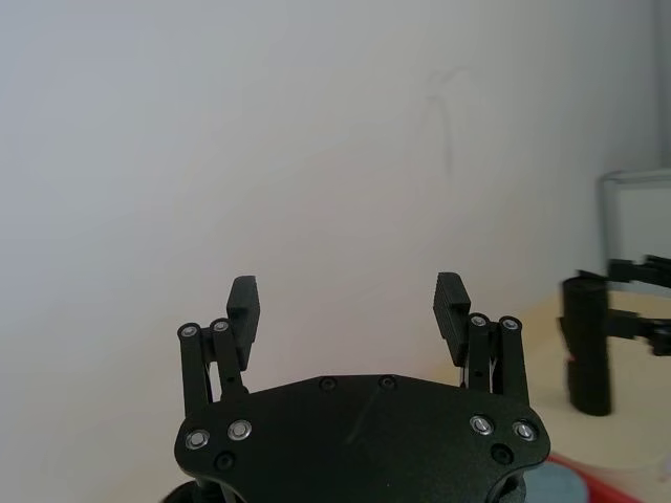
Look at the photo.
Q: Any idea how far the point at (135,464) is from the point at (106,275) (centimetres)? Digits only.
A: 17.3
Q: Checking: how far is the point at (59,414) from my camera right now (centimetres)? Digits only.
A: 33.3
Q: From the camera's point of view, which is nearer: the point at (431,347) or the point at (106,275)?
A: point at (106,275)
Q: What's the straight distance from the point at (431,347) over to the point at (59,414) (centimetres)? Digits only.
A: 45.8
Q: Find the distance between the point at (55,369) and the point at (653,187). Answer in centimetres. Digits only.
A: 97.4
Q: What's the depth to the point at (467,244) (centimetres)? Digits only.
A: 63.3
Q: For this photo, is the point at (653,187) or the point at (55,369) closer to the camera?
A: point at (55,369)
